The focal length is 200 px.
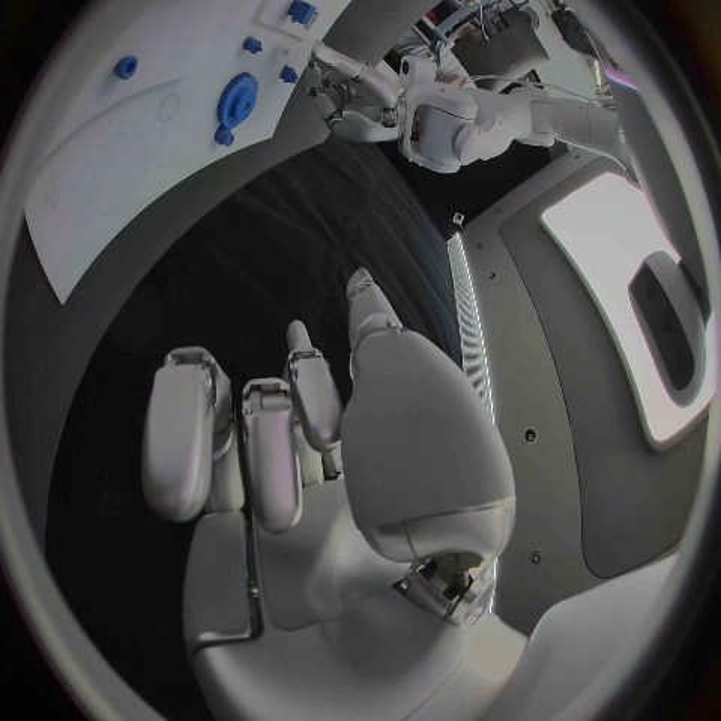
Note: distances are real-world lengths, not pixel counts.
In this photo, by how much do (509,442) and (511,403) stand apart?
9.52 inches

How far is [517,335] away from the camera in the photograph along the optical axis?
1.384 m

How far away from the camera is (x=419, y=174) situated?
2.261m

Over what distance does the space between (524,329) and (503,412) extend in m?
0.614

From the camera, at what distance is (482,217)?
92.43 inches

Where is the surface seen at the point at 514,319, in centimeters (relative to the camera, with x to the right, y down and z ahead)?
(141.8, -28.9, 146.1)

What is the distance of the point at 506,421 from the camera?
1.205 metres

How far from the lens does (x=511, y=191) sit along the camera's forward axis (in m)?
2.020

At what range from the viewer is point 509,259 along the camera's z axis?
1.717 m

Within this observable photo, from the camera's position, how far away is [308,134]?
426 millimetres

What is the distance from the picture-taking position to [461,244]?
8.282ft

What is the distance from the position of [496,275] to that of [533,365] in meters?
1.013

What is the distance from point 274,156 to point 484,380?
5.799 feet

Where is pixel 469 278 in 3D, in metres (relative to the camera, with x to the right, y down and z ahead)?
(1.368, -0.775, 2.123)

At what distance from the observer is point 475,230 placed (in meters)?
2.394

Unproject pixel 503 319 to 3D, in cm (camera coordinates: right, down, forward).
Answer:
(137.2, -29.9, 155.7)

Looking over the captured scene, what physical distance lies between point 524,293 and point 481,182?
1683 mm

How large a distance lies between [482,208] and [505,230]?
0.689 meters
